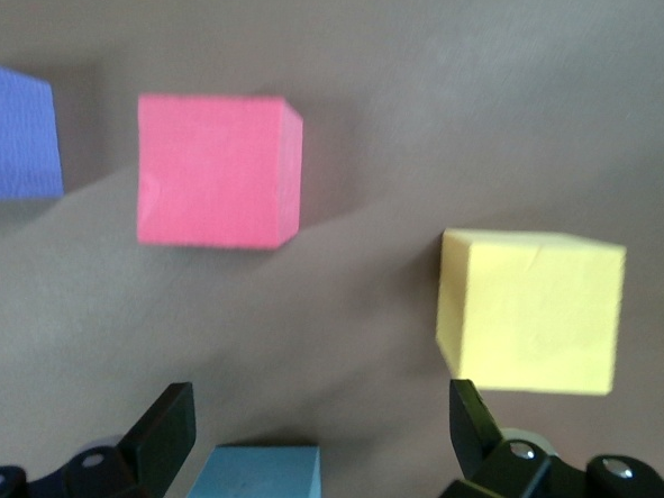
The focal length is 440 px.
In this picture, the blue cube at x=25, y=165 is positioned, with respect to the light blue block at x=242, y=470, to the left.
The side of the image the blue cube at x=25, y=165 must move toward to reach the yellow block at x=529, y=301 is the right.
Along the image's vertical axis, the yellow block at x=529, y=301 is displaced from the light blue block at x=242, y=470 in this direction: up.
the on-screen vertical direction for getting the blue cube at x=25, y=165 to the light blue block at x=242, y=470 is down
